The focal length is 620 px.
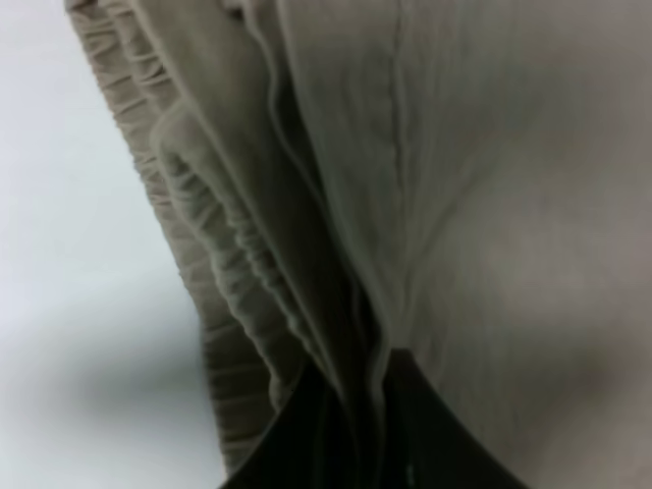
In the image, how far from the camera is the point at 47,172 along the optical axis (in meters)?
0.160

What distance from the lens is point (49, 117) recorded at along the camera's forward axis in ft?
0.521

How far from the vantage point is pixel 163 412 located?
0.179 meters

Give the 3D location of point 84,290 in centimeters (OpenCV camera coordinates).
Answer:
(-6.5, 1.3, 16.7)

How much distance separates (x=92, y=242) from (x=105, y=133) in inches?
1.15

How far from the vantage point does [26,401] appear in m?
0.165

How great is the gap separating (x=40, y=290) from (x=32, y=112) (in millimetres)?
46

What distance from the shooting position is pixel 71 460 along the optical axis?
0.561 ft

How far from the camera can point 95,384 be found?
0.561 ft

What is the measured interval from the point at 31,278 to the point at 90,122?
0.141ft

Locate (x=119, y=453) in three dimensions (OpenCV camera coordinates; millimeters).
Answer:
(-58, 59, 176)

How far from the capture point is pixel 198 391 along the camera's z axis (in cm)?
18.3

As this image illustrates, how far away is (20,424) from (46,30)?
0.102 meters

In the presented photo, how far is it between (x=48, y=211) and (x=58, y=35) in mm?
45

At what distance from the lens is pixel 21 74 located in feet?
0.509

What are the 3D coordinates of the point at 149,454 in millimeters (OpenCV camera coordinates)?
(-51, 61, 179)

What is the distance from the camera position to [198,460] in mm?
185
